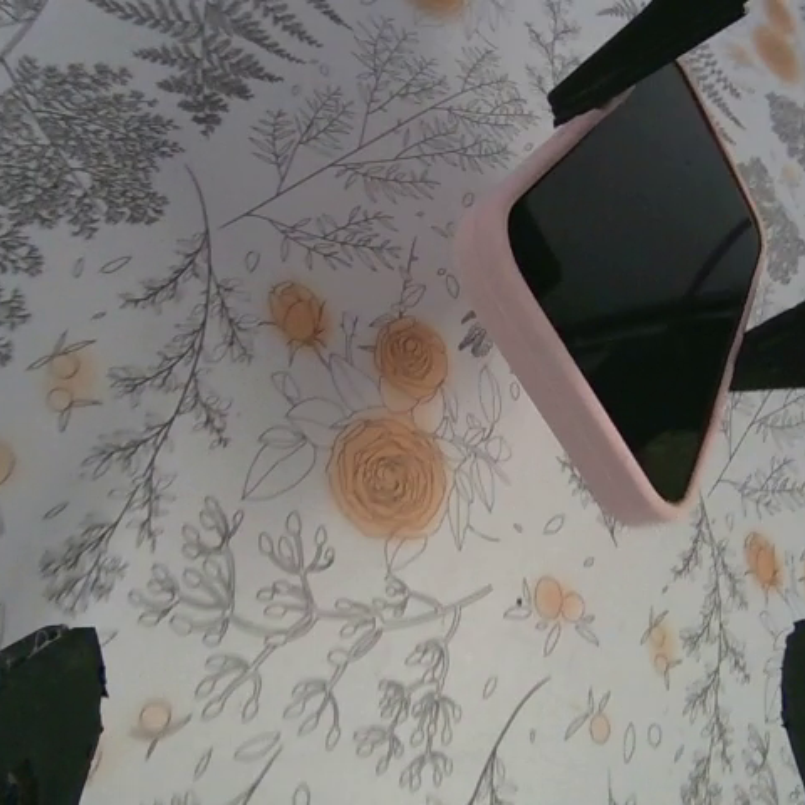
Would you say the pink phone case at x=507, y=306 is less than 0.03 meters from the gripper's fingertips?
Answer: nope
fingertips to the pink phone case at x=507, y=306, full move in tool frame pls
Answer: right: 0.012 meters; up: 0.033 meters; forward: 0.050 meters
